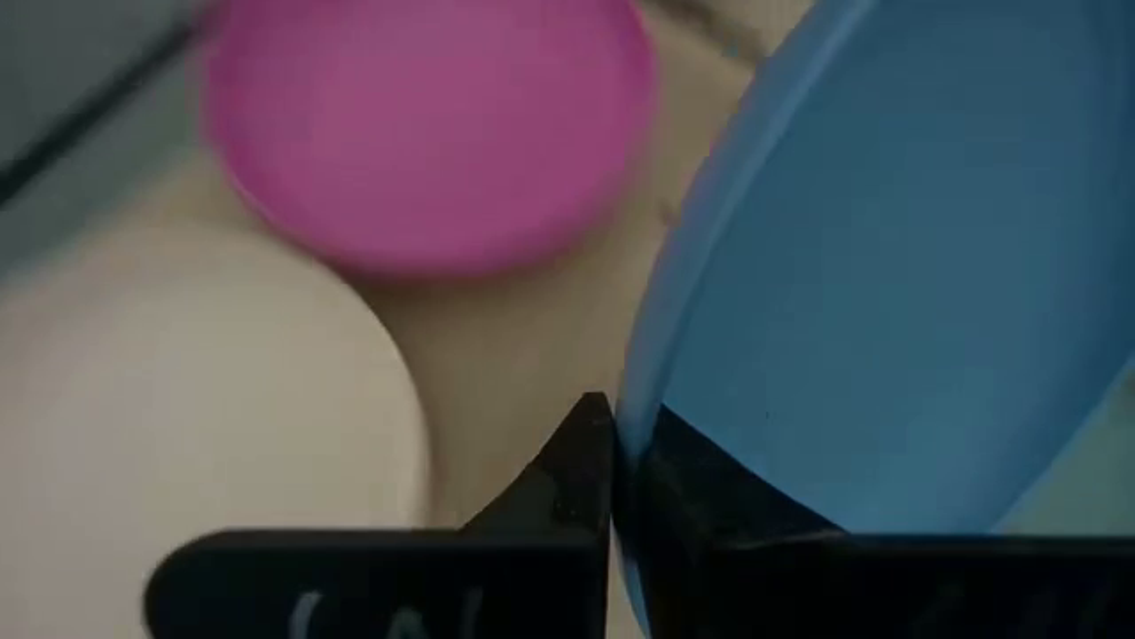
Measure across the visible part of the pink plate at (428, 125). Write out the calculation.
Actual span ~ 19.7 cm
Opposite edges: (211, 137), (644, 137)
Apparent span = 644 - 211 = 433 px
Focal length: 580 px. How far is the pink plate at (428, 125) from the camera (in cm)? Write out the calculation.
Distance from the camera = focal length * actual span / apparent span = 580 * 19.7 / 433 = 26.4 cm
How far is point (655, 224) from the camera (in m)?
0.295
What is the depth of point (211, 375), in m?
0.230
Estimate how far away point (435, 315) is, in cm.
26.9
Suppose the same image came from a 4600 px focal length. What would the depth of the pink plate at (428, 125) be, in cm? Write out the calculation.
Distance from the camera = focal length * actual span / apparent span = 4600 * 19.7 / 433 = 209.3 cm
